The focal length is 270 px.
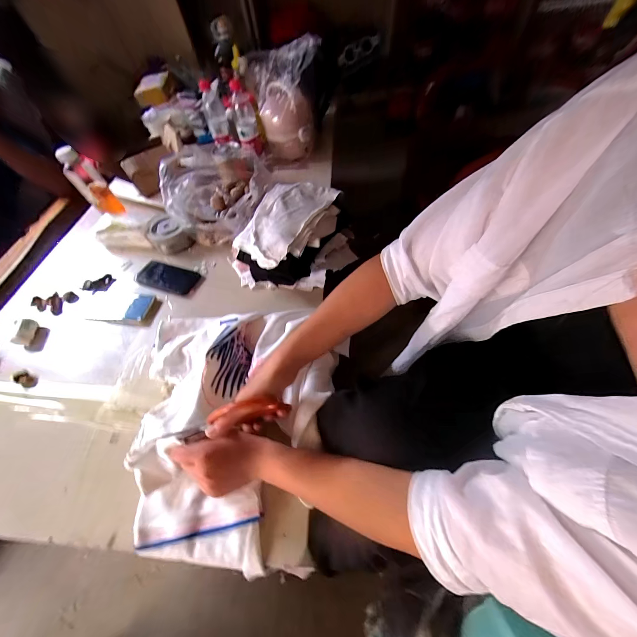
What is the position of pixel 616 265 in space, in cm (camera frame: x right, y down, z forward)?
(20.7, -3.7, 18.6)

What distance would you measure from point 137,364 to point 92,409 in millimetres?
101

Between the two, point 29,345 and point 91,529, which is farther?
point 29,345

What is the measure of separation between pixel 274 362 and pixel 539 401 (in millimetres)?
280

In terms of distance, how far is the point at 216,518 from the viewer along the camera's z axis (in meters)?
0.38

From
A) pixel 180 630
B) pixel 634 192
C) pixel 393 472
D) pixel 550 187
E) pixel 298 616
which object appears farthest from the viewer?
pixel 298 616

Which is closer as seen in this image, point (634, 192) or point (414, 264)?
point (634, 192)

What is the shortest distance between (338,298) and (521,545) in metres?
0.28

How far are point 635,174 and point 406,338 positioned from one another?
83.1 centimetres

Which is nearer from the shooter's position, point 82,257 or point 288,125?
point 82,257

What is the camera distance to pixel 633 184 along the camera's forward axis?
0.554 feet

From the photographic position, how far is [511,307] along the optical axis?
0.901 ft

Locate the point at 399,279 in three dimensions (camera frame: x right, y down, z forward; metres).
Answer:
(0.109, -0.052, 0.359)

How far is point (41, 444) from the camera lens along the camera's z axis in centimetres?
45.6

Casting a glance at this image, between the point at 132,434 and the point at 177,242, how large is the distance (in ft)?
1.44

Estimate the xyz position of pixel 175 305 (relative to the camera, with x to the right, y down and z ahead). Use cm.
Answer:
(-31.8, -3.0, 59.4)

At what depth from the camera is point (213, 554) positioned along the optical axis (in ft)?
1.21

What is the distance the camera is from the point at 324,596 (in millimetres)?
726

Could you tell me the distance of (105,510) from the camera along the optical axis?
401 mm

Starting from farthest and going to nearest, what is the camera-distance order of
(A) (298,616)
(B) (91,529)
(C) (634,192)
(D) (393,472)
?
(A) (298,616)
(B) (91,529)
(D) (393,472)
(C) (634,192)

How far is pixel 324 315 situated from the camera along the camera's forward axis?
36.7 cm

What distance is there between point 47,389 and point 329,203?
0.68 meters

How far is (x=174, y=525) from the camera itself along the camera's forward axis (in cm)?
37.3
